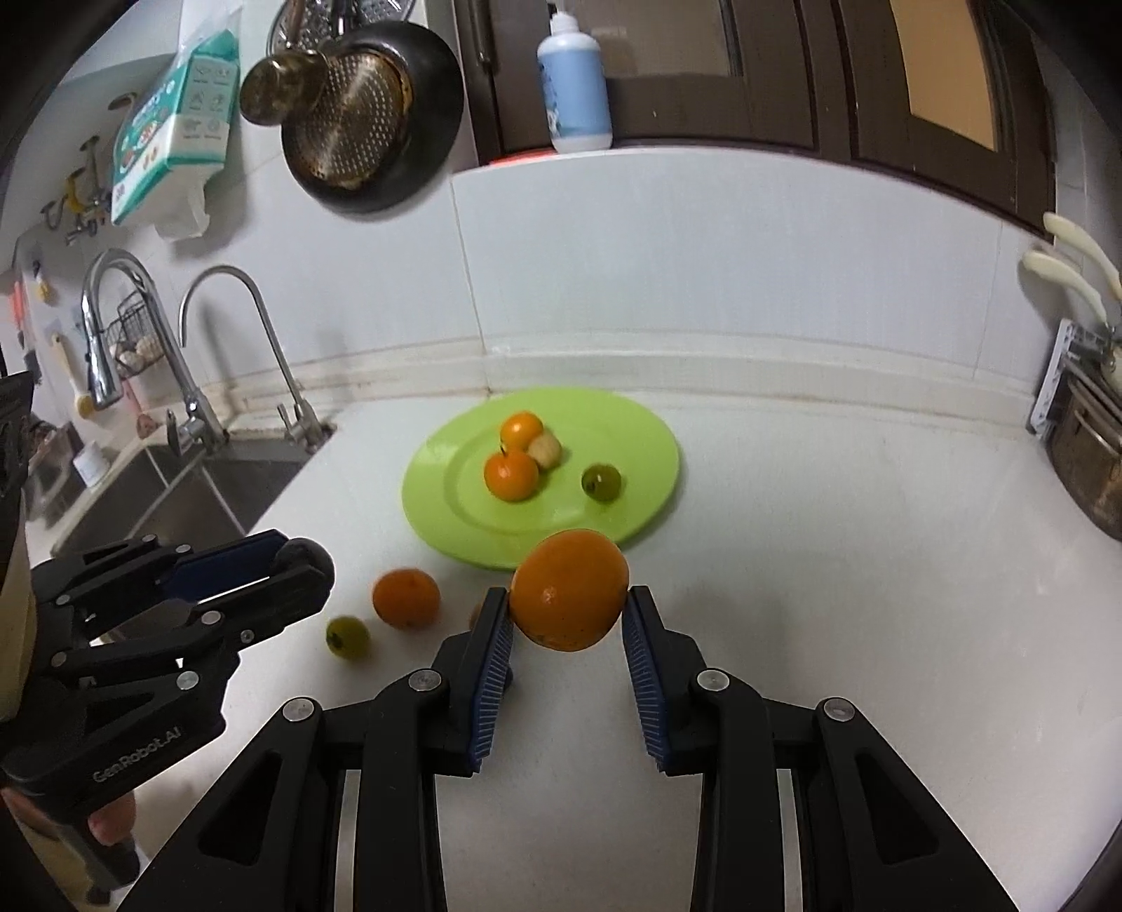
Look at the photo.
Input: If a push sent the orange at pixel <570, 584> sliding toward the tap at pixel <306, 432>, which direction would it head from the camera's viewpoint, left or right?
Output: Left.
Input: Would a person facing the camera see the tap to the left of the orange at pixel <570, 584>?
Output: No.
